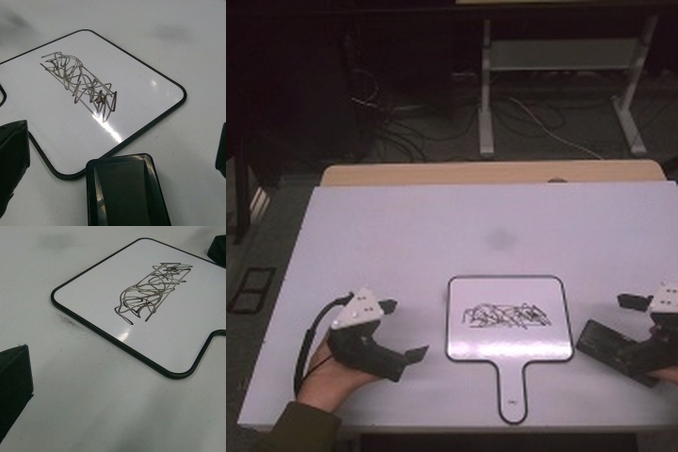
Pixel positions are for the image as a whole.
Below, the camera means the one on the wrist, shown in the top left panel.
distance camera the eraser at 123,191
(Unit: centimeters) That's 13.3 cm.
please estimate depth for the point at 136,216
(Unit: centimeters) Approximately 12.3 cm.
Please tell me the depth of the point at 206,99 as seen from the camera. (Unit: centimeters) Estimated at 22.1 cm.
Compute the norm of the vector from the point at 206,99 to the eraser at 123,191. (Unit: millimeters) That's roughly 143 mm.
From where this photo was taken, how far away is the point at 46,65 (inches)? I'd say 10.4 in.
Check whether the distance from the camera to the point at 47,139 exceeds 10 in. no
